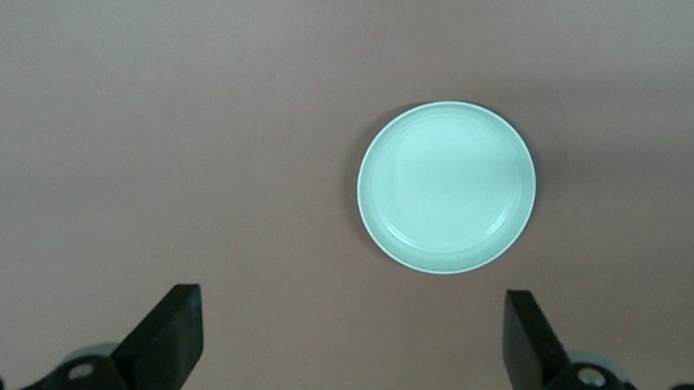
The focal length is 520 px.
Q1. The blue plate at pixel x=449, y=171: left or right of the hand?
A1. right

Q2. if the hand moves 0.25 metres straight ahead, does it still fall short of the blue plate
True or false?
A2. true

